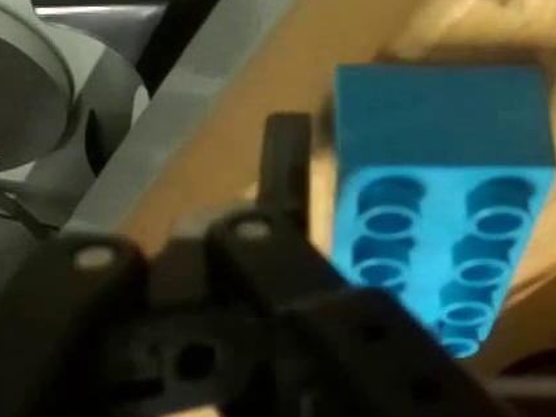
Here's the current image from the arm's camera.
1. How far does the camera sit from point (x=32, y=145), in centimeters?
47.0 centimeters
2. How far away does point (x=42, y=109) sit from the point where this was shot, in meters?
0.444 meters
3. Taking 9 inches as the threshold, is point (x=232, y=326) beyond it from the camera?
no
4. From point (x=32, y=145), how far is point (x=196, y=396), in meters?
0.368 meters
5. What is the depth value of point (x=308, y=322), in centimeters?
9.8 centimeters
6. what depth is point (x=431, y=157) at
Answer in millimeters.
136 millimeters
